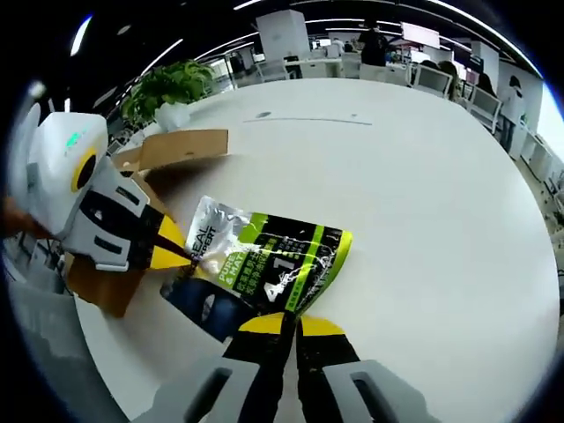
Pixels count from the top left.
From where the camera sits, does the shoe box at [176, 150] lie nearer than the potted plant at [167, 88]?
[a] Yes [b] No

[a] Yes

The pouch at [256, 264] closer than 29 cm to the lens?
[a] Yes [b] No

[a] Yes

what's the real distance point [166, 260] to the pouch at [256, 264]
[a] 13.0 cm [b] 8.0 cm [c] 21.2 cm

[b] 8.0 cm

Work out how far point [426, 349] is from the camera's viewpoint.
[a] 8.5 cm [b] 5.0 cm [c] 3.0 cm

[a] 8.5 cm

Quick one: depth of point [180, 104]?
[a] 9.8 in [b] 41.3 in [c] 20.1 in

[c] 20.1 in

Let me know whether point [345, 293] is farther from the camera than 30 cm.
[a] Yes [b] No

[b] No

